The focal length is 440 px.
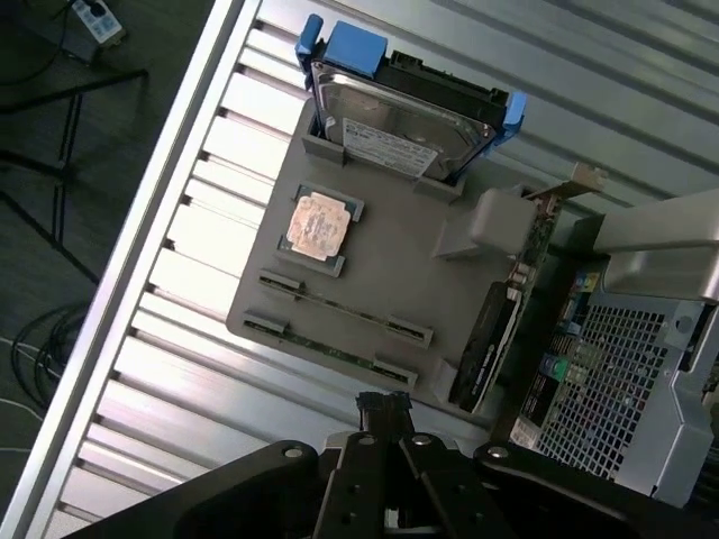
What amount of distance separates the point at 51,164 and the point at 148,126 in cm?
28.1

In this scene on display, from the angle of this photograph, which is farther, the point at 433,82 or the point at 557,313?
the point at 557,313

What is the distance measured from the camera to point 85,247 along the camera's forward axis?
3.894ft

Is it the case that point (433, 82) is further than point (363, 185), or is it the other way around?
point (363, 185)

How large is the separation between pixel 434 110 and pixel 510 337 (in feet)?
0.51

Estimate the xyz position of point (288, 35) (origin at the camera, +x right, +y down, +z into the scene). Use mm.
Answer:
(-59, -203, 372)

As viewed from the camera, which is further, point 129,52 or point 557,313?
point 129,52

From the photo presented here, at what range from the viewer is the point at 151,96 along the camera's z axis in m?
1.19

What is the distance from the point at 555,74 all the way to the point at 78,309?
50.64 inches

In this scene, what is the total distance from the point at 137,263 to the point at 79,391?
12.0 cm

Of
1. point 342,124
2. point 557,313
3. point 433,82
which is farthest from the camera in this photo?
point 557,313

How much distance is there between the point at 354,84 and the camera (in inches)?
8.76

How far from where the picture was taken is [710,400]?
0.35m

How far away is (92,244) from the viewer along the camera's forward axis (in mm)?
1187

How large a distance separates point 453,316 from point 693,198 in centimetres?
18.1

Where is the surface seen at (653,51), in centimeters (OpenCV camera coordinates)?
(25.6, -19.4, 37.9)

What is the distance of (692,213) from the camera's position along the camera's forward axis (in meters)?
0.23

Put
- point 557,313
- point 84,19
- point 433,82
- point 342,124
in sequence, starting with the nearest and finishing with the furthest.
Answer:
point 433,82 → point 342,124 → point 557,313 → point 84,19

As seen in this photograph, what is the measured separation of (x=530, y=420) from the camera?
1.111ft

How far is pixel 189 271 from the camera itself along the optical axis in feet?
1.22

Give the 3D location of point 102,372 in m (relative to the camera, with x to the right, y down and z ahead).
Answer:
(-0.215, 0.082, 0.369)

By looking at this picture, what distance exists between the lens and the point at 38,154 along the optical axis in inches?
46.38

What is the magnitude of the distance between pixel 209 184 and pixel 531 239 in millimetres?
261
